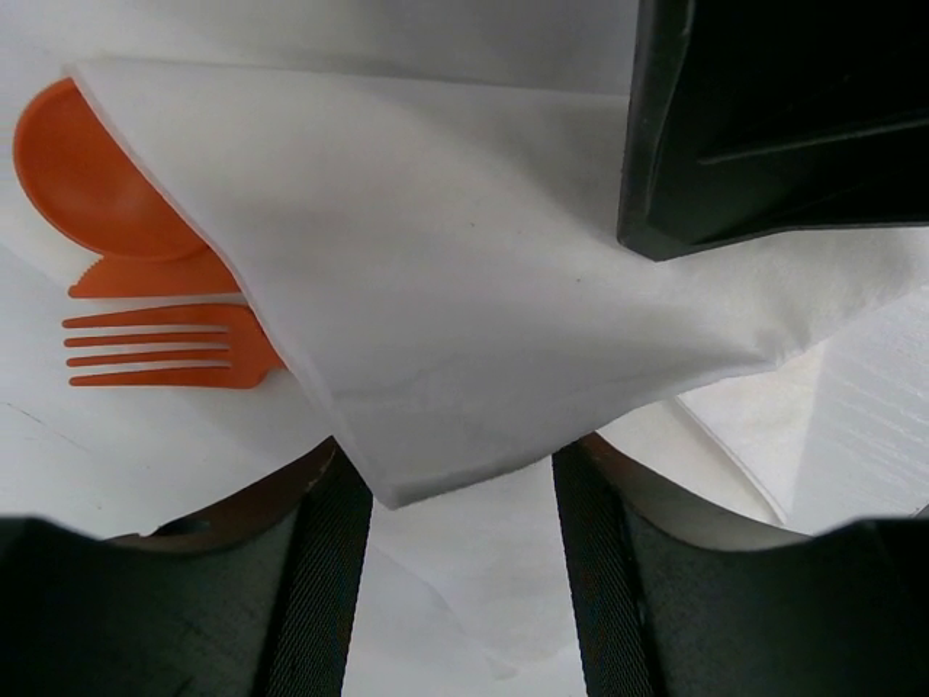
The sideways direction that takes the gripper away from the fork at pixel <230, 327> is right.
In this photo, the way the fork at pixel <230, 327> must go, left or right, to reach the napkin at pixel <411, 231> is right.
